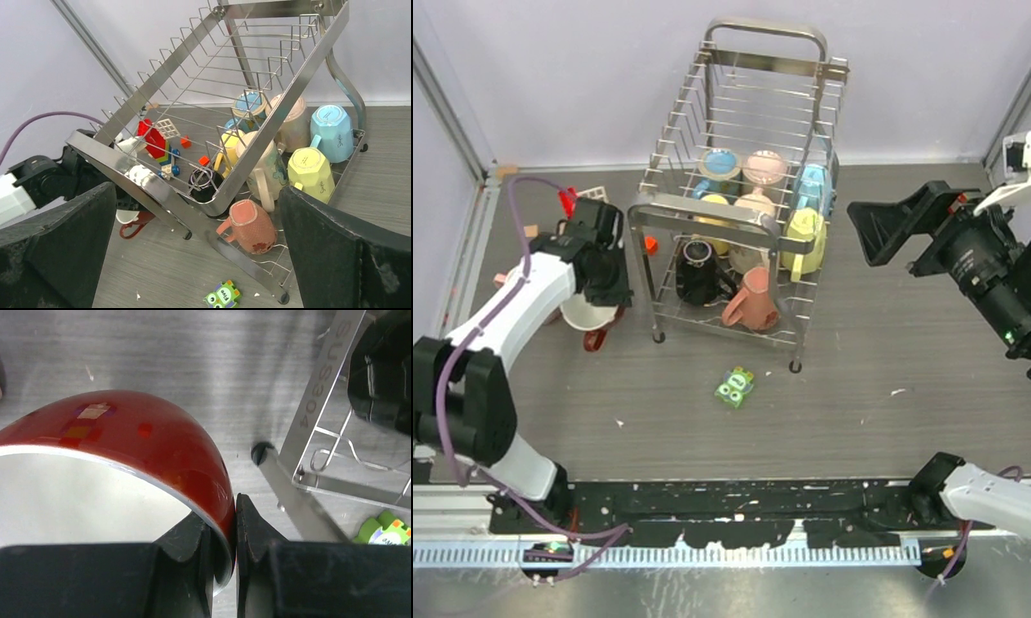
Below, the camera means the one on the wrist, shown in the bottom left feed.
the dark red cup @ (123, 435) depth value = 9.4 centimetres
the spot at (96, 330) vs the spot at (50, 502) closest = the spot at (50, 502)
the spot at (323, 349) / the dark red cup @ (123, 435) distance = 13.9 centimetres
